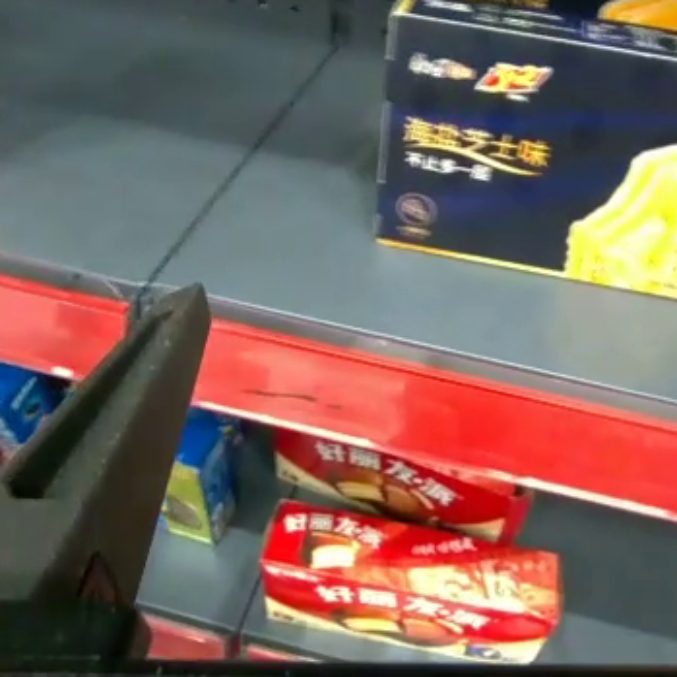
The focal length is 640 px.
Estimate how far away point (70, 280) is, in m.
0.276
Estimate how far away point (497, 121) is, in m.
0.267
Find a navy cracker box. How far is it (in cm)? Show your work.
Position in the image: (594, 142)
Edges: (576, 277), (619, 23)
Size in pixels = sqrt((619 - 576)**2 + (277 - 23)**2) = 258 px
Real size ~ 11.2 cm
Depth = focal length * real size / size in pixels = 640 * 11.2 / 258 = 27.8 cm
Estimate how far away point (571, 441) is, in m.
0.256
